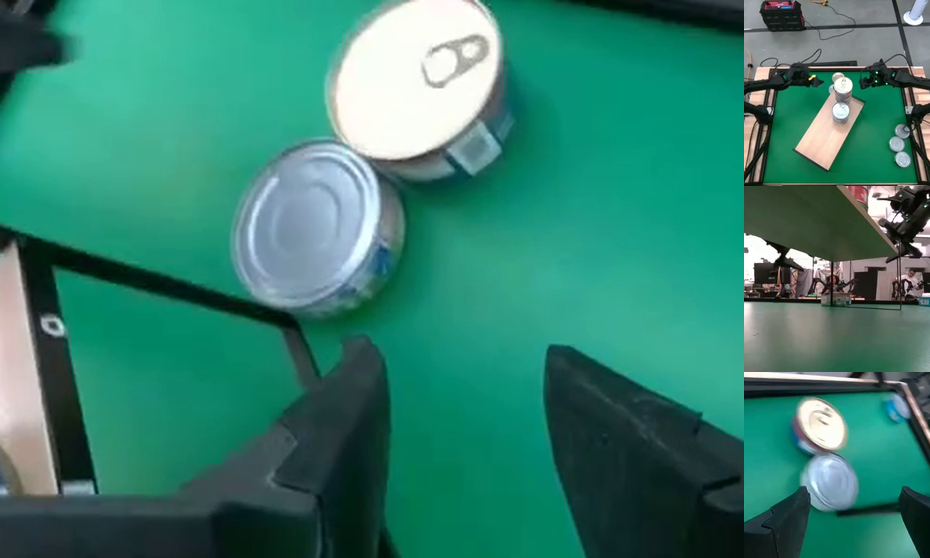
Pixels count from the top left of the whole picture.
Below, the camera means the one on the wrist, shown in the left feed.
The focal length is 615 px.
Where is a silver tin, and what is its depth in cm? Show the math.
Location: (315, 224)
Edges: (268, 303), (368, 164)
Size in the image = √((368 − 268)² + (303 − 164)²) = 171 px
True size ≈ 8.2 cm
Distance from the camera = focal length × true size / size in the image = 615 × 8.2 / 171 = 29.5 cm
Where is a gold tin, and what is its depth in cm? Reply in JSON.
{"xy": [419, 70], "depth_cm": 28.4}
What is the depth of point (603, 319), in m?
0.255
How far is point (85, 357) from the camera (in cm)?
38.7
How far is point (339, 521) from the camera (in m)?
0.068
